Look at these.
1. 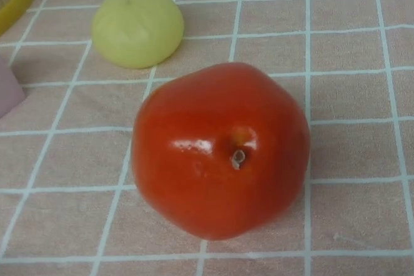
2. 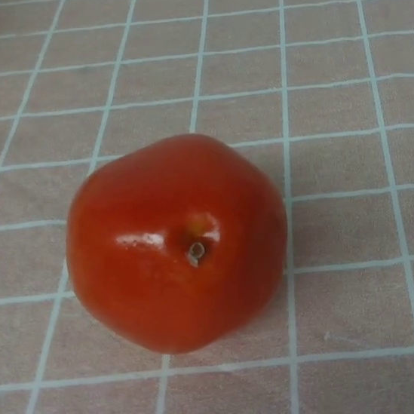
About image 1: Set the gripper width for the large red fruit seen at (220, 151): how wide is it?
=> In reality, the large red fruit seen at (220, 151) is 0.075 m wide.
